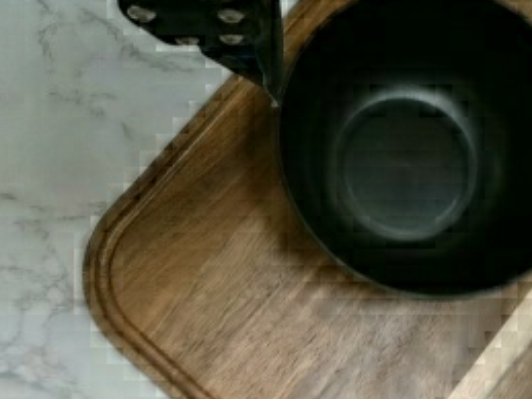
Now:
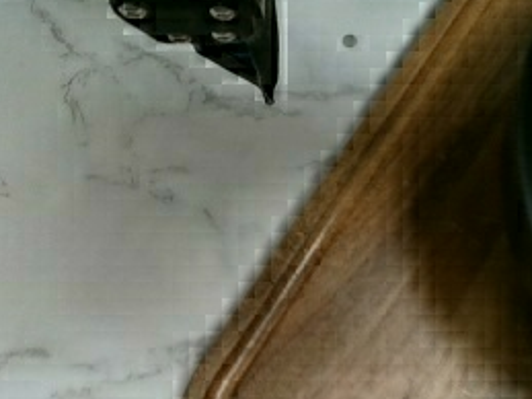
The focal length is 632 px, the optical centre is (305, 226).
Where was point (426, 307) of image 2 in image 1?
[245, 195]
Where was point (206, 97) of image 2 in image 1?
[132, 51]
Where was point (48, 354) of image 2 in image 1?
[15, 198]
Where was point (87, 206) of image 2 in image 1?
[48, 112]
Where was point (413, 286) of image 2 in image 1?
[240, 184]
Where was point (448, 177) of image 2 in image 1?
[271, 123]
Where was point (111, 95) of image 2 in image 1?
[71, 42]
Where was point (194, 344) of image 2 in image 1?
[105, 204]
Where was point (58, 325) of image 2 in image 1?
[23, 182]
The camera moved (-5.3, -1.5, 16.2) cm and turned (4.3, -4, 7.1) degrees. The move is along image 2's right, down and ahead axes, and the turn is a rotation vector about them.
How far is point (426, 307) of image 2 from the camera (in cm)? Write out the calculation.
Same point in image 1: (245, 195)
Lens distortion: small
Without the rotation = (245, 195) rotated by (-4.3, 4, -7.1) degrees = (289, 247)
Parallax in x = 289 − 426 = -137 px
Pixels from centre = 289 − 305 = -16 px
Depth = (focal length × move right − pixels from centre × move ahead) / parallax = (632 × (-5.3) − (-16) × 16.2) / (-137) = (-3349.6 − (-259.2)) / (-137) = -3090.4 / (-137) = 22.6 cm
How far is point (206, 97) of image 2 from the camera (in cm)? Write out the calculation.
Same point in image 1: (132, 51)
Lens distortion: small
Without the rotation = (132, 51) rotated by (-4.3, 4, -7.1) degrees = (164, 123)
Parallax in x = 164 − 206 = -42 px
Pixels from centre = 164 − 305 = -141 px
Depth = (focal length × move right − pixels from centre × move ahead) / parallax = (632 × (-5.3) − (-141) × 16.2) / (-42) = (-3349.6 − (-2284.2)) / (-42) = -1065.4 / (-42) = 25.4 cm
